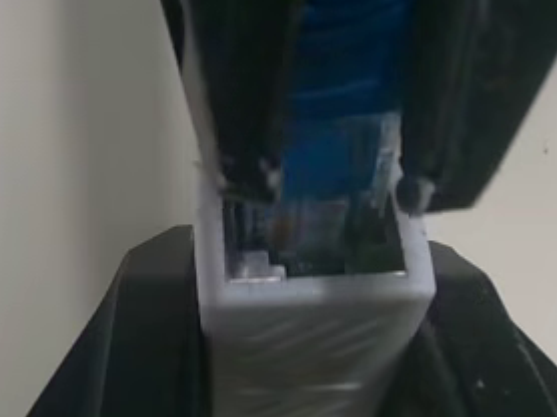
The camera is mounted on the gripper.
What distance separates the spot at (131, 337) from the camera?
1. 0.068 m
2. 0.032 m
1. 0.068 m

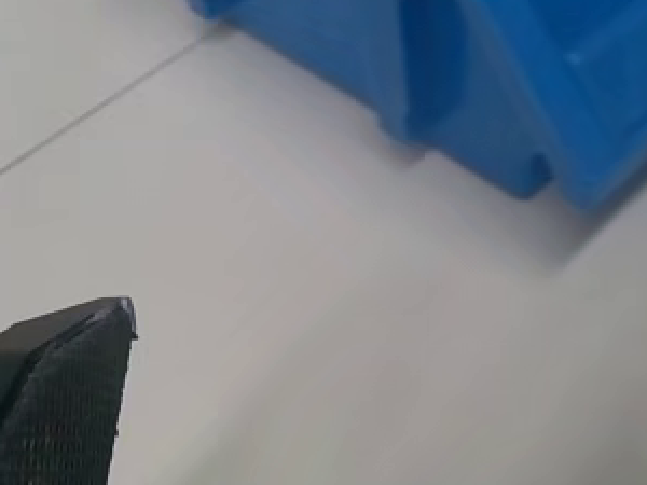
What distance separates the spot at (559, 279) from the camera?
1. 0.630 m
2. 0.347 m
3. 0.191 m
3. 0.191 m

